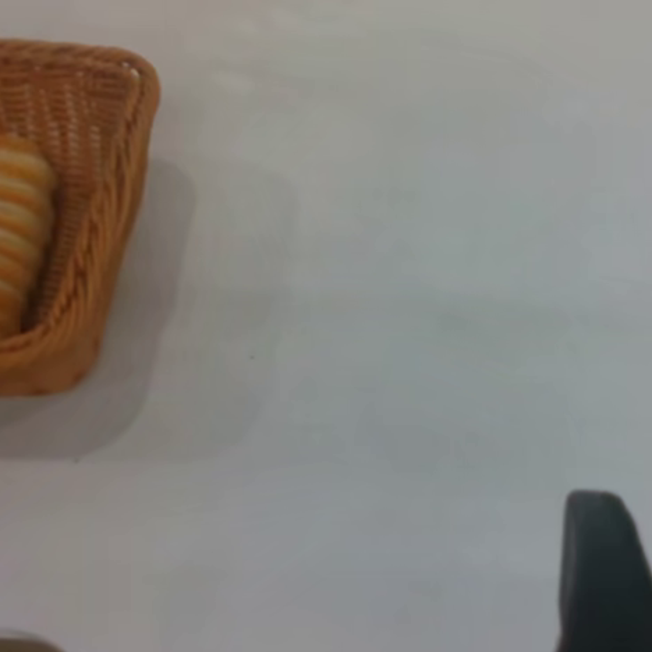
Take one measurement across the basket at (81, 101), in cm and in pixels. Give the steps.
True span ≈ 18.6 cm
Opposite edges: (67, 45), (67, 387)
Span in pixels = 387 − 45 = 342 px
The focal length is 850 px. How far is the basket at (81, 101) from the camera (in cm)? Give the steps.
Distance = focal length × true span / span in pixels = 850 × 18.6 / 342 = 46.2 cm
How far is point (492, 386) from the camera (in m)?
0.473
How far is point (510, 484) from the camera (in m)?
0.445
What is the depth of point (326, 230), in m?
0.518
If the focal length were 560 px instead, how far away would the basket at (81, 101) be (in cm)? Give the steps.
Distance = focal length × true span / span in pixels = 560 × 18.6 / 342 = 30.5 cm
